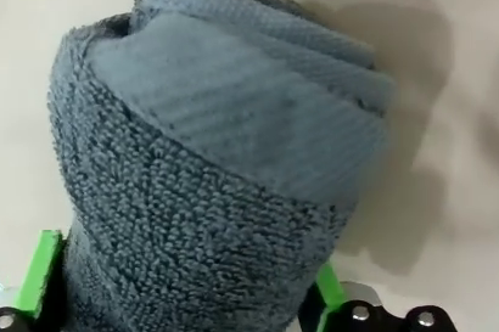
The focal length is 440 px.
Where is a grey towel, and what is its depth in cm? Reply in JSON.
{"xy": [217, 121], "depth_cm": 8.4}
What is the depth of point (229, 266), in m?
0.090
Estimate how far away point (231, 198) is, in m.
0.086
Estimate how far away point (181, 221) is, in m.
0.088
